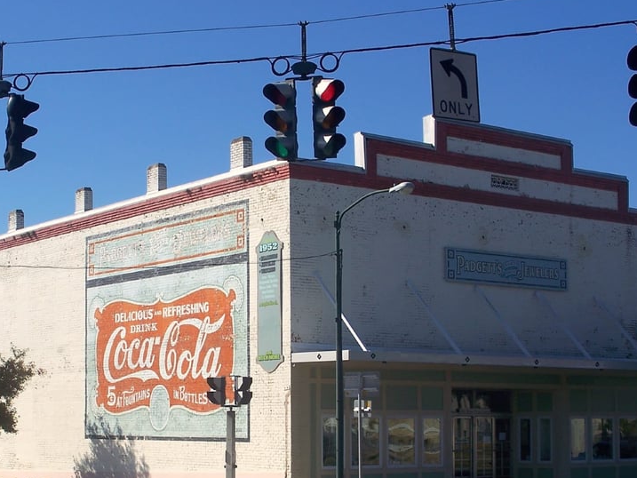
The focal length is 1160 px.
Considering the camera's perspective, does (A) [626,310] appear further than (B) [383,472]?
Yes

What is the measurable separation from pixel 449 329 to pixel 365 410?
5267 millimetres

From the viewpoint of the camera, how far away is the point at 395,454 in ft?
93.3

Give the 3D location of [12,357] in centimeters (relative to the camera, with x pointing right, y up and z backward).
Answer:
(-990, -384, -3712)

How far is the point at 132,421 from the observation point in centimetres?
3174

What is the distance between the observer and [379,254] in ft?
94.5

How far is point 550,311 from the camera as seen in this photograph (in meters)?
32.1

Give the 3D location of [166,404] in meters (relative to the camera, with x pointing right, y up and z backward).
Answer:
(-4.03, -4.40, -30.64)

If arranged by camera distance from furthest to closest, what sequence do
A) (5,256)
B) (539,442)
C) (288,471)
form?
(5,256) > (539,442) > (288,471)

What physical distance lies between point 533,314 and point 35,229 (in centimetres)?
1557

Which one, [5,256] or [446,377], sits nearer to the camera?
[446,377]

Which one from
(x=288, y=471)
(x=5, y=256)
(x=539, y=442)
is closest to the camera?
(x=288, y=471)

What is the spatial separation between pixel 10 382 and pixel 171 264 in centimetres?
736

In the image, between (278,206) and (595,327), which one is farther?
(595,327)

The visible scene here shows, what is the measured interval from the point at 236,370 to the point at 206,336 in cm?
157

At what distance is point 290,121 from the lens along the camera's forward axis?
588 inches

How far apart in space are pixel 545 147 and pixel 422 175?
4689 mm

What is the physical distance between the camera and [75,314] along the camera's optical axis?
34.4 meters

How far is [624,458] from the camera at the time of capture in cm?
3321

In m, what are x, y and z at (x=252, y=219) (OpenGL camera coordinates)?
(-1.60, 0.49, -28.36)

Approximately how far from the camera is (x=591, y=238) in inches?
1320

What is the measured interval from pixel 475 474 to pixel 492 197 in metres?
7.35

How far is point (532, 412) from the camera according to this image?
32.2 metres
